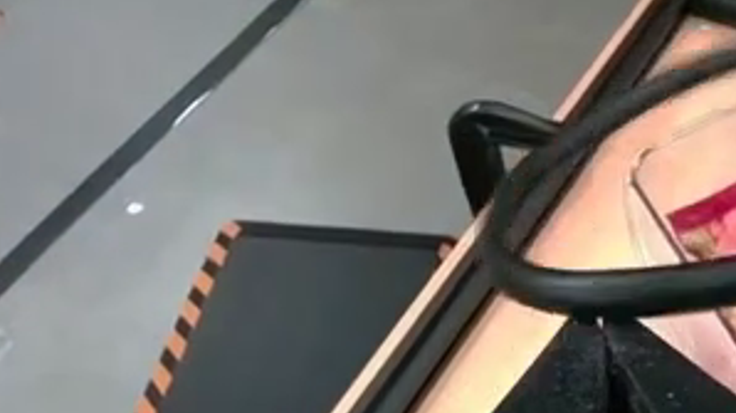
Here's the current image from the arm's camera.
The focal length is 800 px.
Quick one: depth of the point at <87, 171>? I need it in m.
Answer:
~1.80 m
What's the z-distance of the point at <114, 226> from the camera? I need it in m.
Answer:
~1.68 m
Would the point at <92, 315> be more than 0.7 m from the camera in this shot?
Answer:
Yes
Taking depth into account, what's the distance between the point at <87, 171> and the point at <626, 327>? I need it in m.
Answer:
~1.81 m
